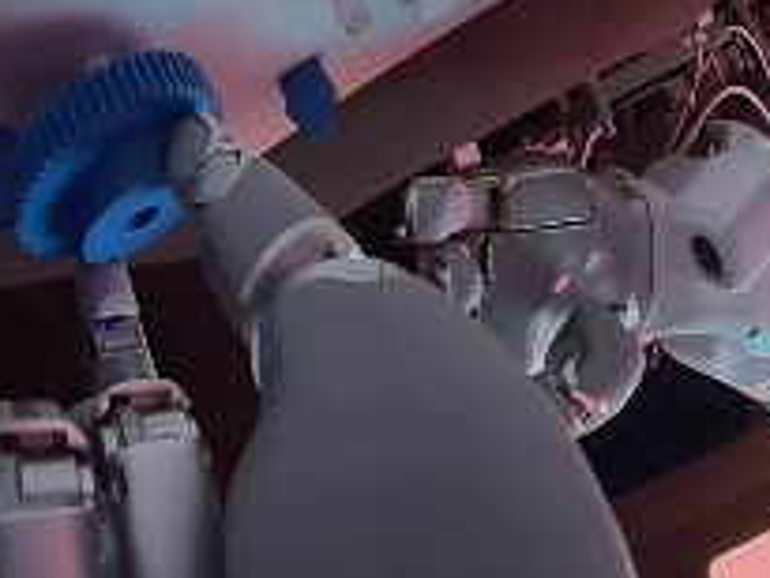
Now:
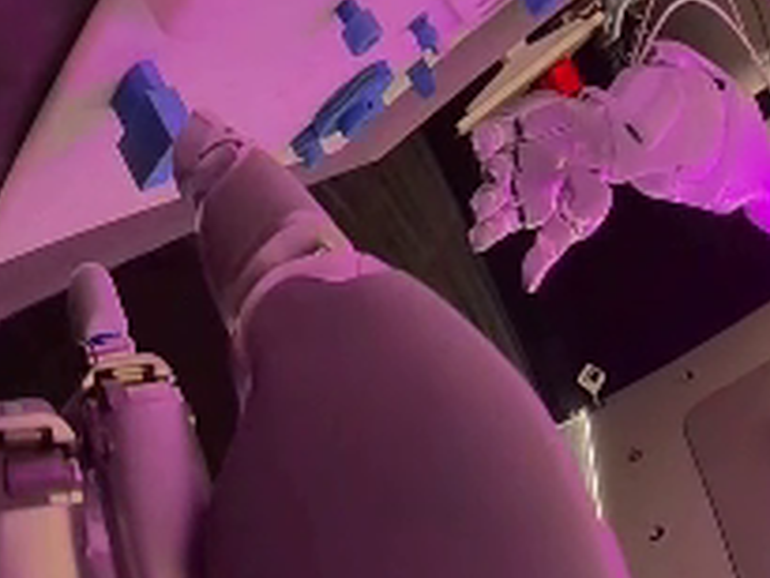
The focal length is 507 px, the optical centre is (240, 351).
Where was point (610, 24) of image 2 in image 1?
[573, 155]
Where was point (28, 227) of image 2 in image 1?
out of view
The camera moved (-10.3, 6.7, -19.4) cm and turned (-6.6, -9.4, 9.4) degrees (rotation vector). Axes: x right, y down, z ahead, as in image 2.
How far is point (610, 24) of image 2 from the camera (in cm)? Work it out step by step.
In image 1: (573, 155)
Lens distortion: too large to triangulate
Depth ≈ 116.2 cm
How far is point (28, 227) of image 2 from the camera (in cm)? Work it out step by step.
In image 1: out of view, so can't triangulate
Depth ≈ 18.4 cm
